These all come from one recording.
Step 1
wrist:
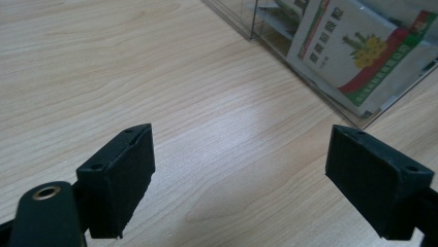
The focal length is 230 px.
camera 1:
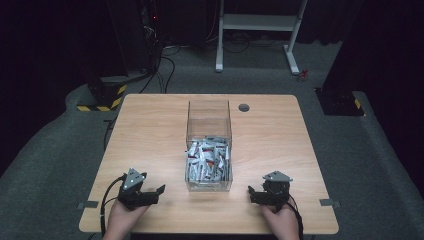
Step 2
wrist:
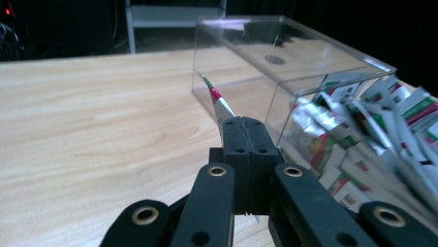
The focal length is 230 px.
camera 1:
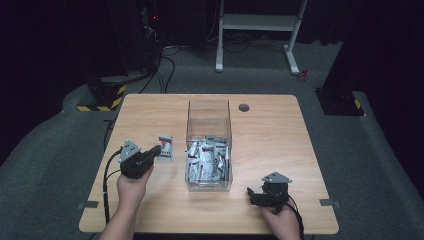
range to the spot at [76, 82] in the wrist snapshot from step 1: 18 cm
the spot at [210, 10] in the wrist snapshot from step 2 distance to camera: 178 cm
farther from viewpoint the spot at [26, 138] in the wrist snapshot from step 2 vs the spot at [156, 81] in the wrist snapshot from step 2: the spot at [156, 81] in the wrist snapshot from step 2
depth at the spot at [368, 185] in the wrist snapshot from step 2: 15 cm
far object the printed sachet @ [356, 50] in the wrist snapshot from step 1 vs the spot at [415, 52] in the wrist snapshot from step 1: the printed sachet @ [356, 50] in the wrist snapshot from step 1
